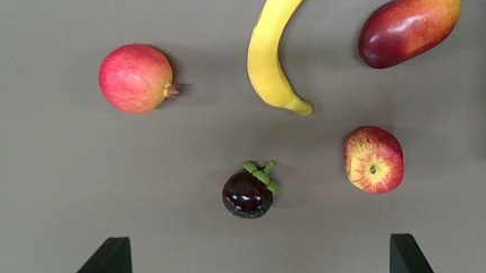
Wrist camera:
If you rotated the image a half turn, which side of the apple near column 375, row 160 would the banana near column 279, row 33 be on, right or left? right
With a horizontal ruler's zero at the left edge of the photo, which has the smaller reading, the mango near column 409, row 24 or the banana near column 279, row 33? the banana
If I drag the apple near column 375, row 160 straight toward the red fruit near column 135, row 78, which way does it move in the image, right or left? left
Which side edge, left or right, could the red fruit near column 135, row 78 reach only after the longer sideways trip? right
To reach the mango near column 409, row 24 from the image centre, should the gripper move towards or away from the image's right edge? towards
